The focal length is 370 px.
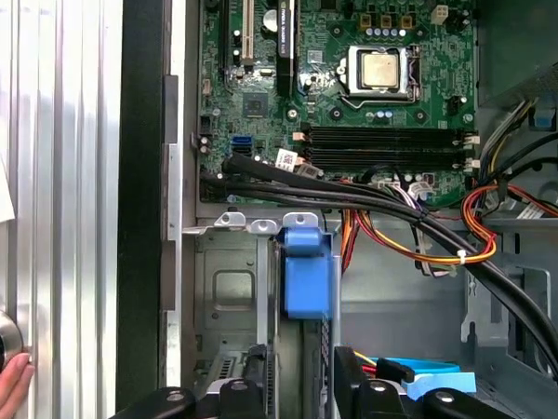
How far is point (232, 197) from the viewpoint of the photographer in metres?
0.314

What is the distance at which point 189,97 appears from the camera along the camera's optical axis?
0.295m

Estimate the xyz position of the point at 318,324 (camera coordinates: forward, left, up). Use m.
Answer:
(0.183, -0.020, -0.057)

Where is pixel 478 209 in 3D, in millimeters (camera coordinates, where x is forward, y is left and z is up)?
(310, -170, 0)

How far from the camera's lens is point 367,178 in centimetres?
30.2

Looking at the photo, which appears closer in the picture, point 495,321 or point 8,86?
point 495,321

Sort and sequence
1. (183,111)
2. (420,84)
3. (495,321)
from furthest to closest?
(420,84)
(495,321)
(183,111)

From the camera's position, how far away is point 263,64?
0.325 meters

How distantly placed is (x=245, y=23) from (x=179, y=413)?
305 millimetres

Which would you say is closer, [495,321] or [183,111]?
[183,111]

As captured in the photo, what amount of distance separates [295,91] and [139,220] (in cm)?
20.9

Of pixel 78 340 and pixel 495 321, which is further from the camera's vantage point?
pixel 78 340

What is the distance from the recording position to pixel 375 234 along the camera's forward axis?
0.847 ft

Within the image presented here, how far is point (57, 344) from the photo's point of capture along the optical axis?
0.330 meters

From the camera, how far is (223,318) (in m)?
0.328

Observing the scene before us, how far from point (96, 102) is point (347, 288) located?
0.286 meters

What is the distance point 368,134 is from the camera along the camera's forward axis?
0.319 m

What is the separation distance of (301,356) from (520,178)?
0.921ft

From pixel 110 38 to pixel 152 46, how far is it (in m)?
0.217

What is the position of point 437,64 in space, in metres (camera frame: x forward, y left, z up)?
(0.330, -0.143, 0.131)

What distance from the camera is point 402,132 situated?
0.321 metres

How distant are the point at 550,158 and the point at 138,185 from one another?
0.359 meters

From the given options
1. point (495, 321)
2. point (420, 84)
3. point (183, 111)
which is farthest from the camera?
point (420, 84)
